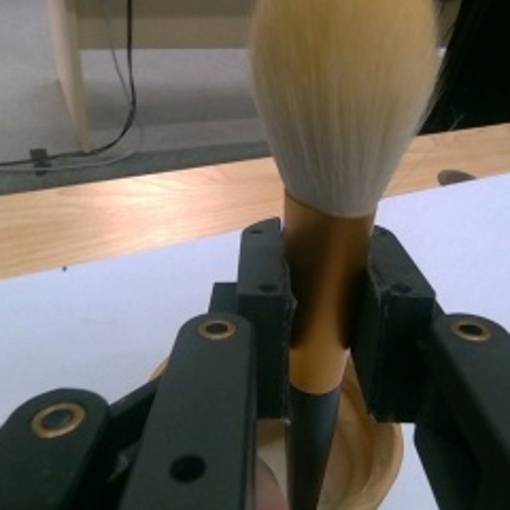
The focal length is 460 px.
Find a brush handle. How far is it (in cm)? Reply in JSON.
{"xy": [309, 430], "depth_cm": 10.9}
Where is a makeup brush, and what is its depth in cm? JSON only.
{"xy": [345, 58], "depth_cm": 7.1}
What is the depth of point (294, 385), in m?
0.105
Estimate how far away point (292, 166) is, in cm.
8.4
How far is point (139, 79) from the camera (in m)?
1.997
